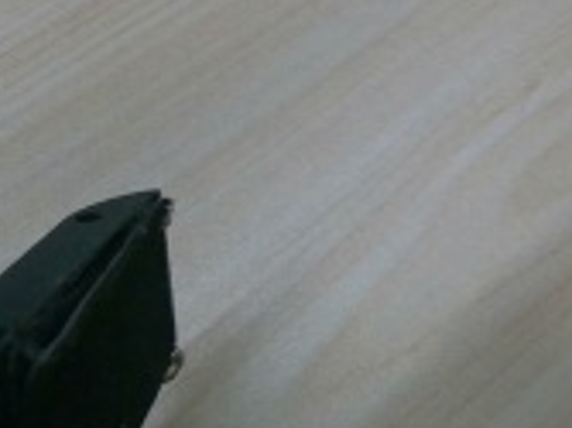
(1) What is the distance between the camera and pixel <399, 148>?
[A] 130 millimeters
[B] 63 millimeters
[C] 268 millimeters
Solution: A
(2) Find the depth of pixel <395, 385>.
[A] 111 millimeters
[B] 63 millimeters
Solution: A
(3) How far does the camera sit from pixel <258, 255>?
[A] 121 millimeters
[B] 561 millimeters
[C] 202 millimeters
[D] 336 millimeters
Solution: A
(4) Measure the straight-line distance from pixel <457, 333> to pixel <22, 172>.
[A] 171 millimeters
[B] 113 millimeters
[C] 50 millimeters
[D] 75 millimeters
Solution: D
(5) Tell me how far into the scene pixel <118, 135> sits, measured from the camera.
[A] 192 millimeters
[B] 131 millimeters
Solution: B
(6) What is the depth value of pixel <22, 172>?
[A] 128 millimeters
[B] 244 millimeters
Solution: A
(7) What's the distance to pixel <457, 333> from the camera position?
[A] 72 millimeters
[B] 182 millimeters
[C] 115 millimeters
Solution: C
